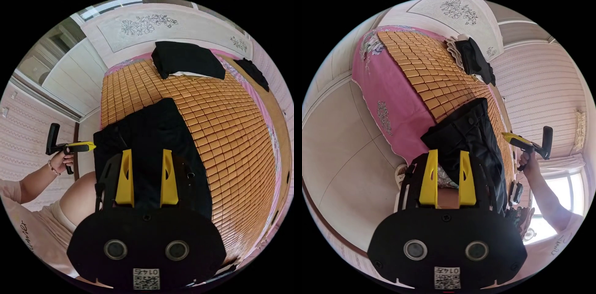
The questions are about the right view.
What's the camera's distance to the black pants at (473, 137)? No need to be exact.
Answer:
25 centimetres from the camera.
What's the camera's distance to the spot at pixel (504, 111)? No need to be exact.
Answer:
128 centimetres from the camera.
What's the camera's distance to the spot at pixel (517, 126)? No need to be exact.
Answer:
174 centimetres from the camera.
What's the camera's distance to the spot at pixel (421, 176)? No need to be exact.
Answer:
8 centimetres from the camera.
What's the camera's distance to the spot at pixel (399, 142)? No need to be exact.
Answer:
26 centimetres from the camera.
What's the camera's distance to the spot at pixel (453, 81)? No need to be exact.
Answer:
27 centimetres from the camera.
